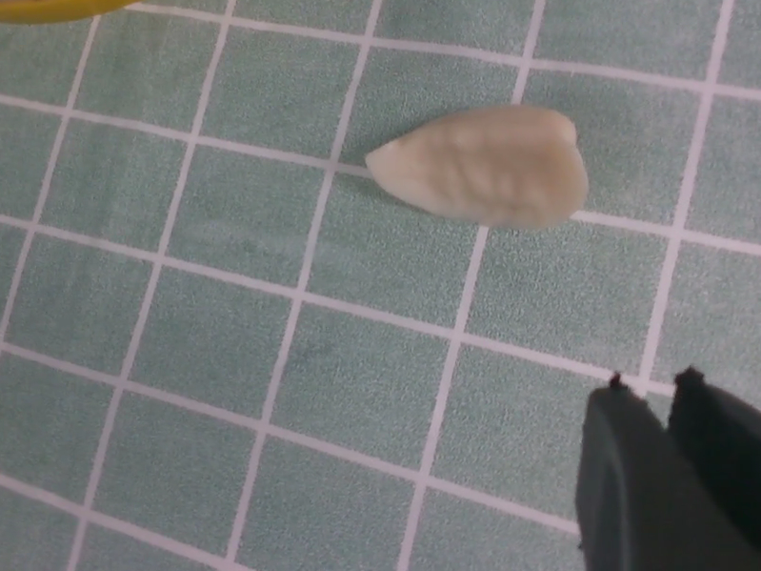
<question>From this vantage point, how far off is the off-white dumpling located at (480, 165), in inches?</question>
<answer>9.0</answer>
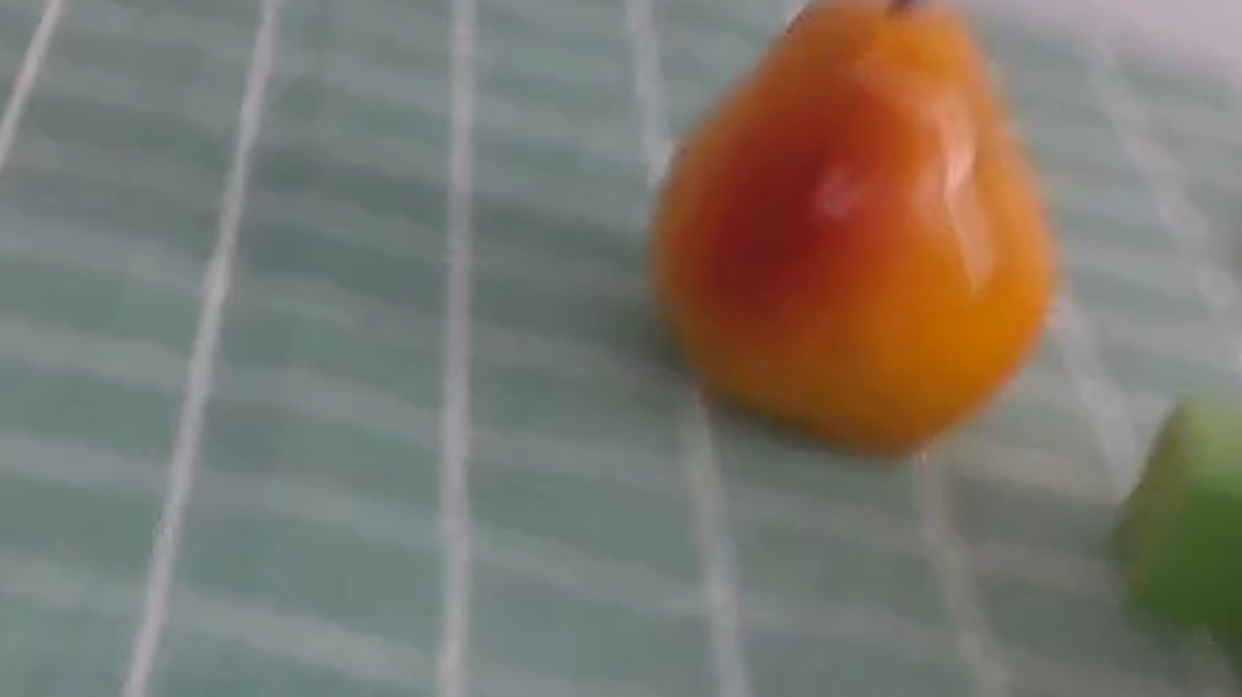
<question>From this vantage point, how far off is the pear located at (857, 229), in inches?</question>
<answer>17.0</answer>
